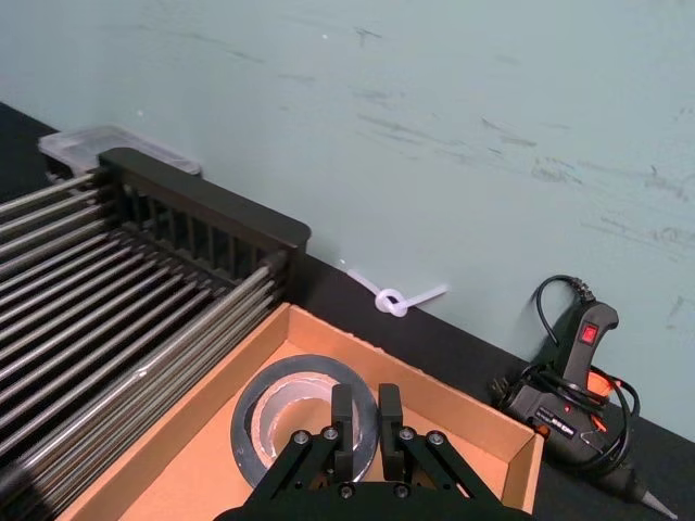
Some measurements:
Which is farther out, the spot at (35, 75) or the cardboard floor near (186, 461)? Format: JSON
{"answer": "spot at (35, 75)"}
How far does the camera sit from the spot at (409, 380) in millimeters? Format: JSON
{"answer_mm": 307}
Distance of the spot at (83, 199) from the lens in millimeters? Format: JSON
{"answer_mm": 372}
Estimate the camera's range to the spot at (390, 169). Measure in millimeters. Format: JSON
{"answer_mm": 358}
In this picture, how far from the camera is the spot at (85, 63) in millimeters? Format: JSON
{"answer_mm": 514}
The spot at (102, 194) closer than 200 mm to the lens? Format: JSON
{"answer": false}
Straight-line distance, the spot at (85, 63) to the cardboard floor near (186, 461) in millimeters? Format: JSON
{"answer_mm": 497}
How far from the camera would you say the spot at (495, 436) is in millimeters? Format: JSON
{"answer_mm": 290}
